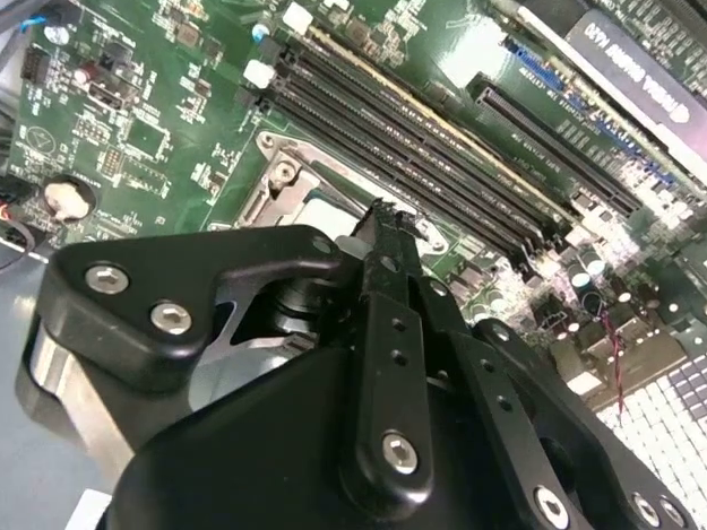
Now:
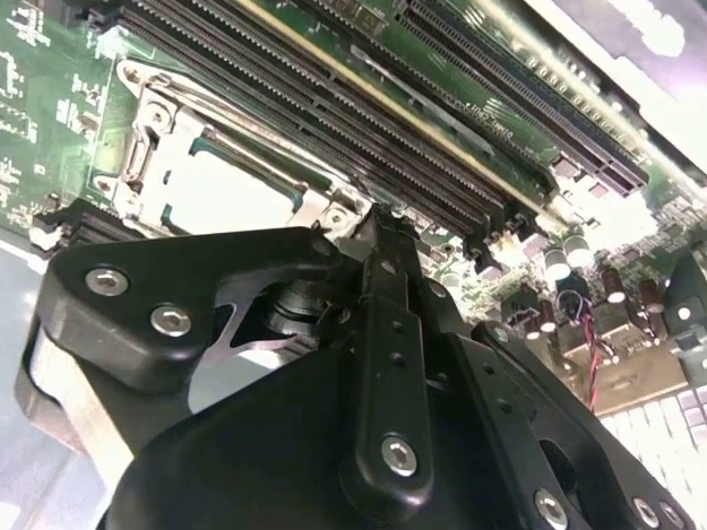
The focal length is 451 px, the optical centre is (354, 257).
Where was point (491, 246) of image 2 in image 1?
[534, 261]
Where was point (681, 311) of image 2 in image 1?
[671, 306]
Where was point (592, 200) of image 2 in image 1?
[601, 224]
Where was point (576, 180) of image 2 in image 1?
[590, 209]
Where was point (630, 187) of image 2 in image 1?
[631, 210]
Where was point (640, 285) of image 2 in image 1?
[638, 288]
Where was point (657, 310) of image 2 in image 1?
[654, 305]
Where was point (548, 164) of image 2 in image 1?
[570, 199]
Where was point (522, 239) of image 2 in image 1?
[558, 252]
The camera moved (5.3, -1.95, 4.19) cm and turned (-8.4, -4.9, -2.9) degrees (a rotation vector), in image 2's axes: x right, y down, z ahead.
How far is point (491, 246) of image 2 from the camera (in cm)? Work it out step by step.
Match in image 1: (534, 261)
Lens distortion: small
Without the rotation = (534, 261) rotated by (8.4, 4.9, 2.9) degrees = (583, 204)
Parallax in x = 583 − 491 = 92 px
Pixels from centre = 583 − 354 = 229 px
Depth = (focal length × move right − pixels from centre × move ahead) ÷ parallax = (451 × 5.3 − 229 × 4.19) ÷ 92 = (2390.3 − 959.51) ÷ 92 = 1430.79 ÷ 92 = 15.6 cm
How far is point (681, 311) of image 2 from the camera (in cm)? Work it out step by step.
Match in image 1: (671, 306)
Lens distortion: small
Without the rotation = (671, 306) rotated by (8.4, 4.9, 2.9) degrees = (728, 259)
Parallax in y = 259 − 311 = -52 px
Pixels from centre = 259 − 257 = 2 px
Depth = (focal length × move down − pixels from centre × move ahead) ÷ parallax = (451 × (-1.95) − 2 × 4.19) ÷ (-52) = (-879.45 − 8.38) ÷ (-52) = -887.83 ÷ (-52) = 17.1 cm
